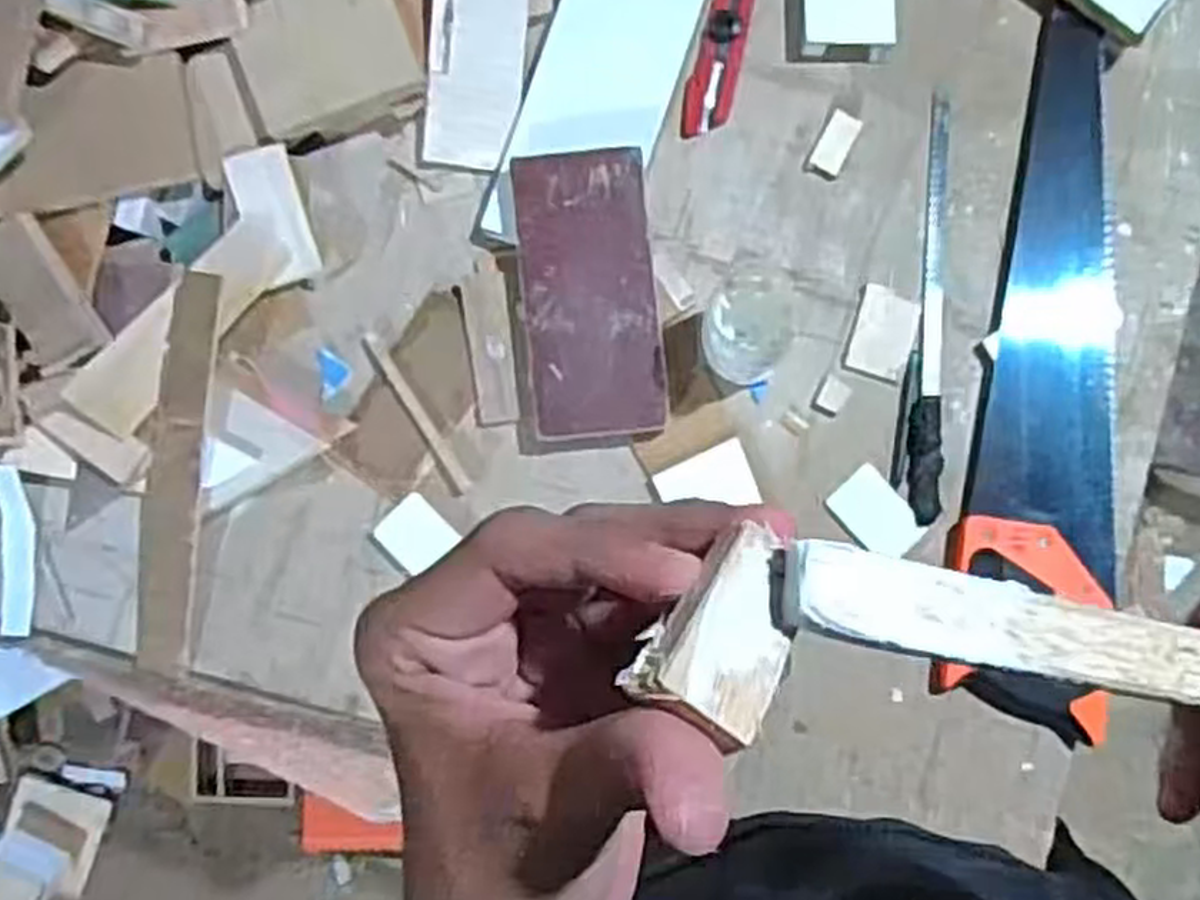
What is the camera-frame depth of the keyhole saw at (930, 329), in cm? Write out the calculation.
Opposite edges: (933, 102), (925, 529)
Physical size across the view ≈ 30.2 cm
Apparent size = √((933 − 925)² + (529 − 102)²) = 427 px
Focal length ≈ 1050 px
Depth = focal length × physical size ÷ apparent size = 1050 × 30.2 ÷ 427 = 74.3 cm
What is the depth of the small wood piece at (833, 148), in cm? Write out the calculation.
Opposite edges: (850, 112), (818, 176)
Physical size across the view ≈ 5.2 cm
Apparent size = √((850 − 818)² + (176 − 112)²) = 72 px
Depth = focal length × physical size ÷ apparent size = 1050 × 5.2 ÷ 72 = 75.8 cm
